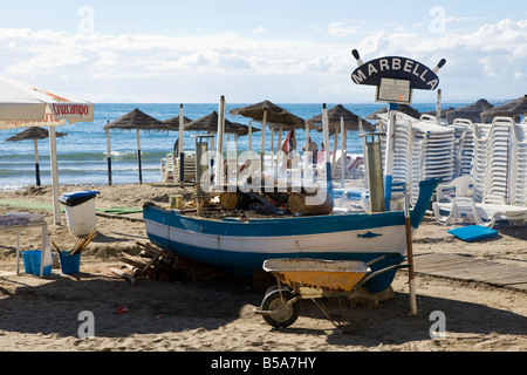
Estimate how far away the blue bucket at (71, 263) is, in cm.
998.4
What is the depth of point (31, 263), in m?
9.945
